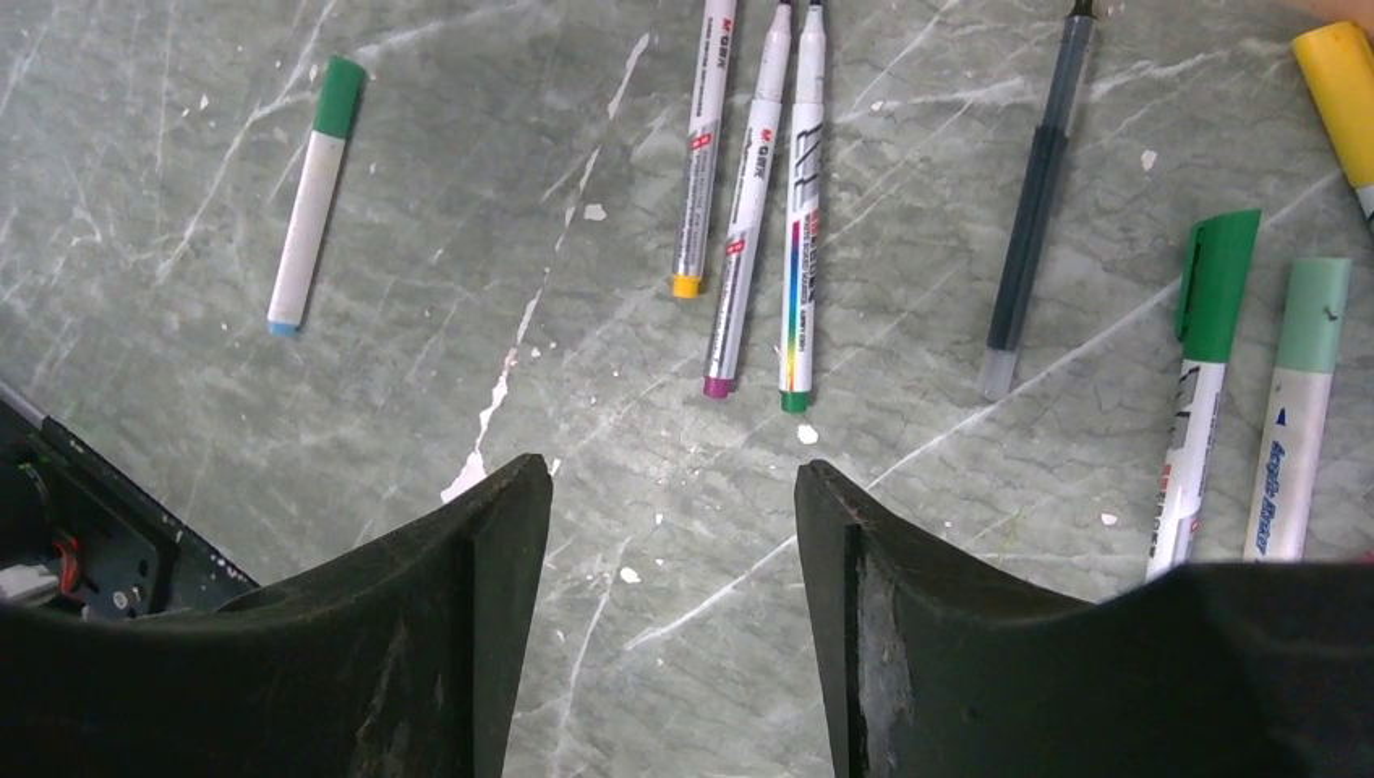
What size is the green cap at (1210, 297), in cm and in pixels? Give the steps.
Actual size: about 4.0 cm
Opposite edges: (1197, 360), (1229, 212)
Size in the image = sqrt((1229 - 1197)^2 + (360 - 212)^2) = 151 px
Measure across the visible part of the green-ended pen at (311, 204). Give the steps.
Actual size: about 12.2 cm
Opposite edges: (278, 333), (349, 61)
Size in the image = sqrt((349 - 278)^2 + (333 - 61)^2) = 281 px
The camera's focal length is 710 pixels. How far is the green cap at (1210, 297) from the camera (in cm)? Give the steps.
Depth = focal length * actual size / size in the image = 710 * 4.0 / 151 = 18.8 cm
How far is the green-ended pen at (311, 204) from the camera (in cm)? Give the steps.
Depth = focal length * actual size / size in the image = 710 * 12.2 / 281 = 30.8 cm
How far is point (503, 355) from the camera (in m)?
0.285
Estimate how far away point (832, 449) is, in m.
0.245
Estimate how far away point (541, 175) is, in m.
0.265
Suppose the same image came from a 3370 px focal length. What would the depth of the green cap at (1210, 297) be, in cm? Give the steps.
Depth = focal length * actual size / size in the image = 3370 * 4.0 / 151 = 89.3 cm
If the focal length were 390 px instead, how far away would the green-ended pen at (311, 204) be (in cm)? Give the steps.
Depth = focal length * actual size / size in the image = 390 * 12.2 / 281 = 16.9 cm
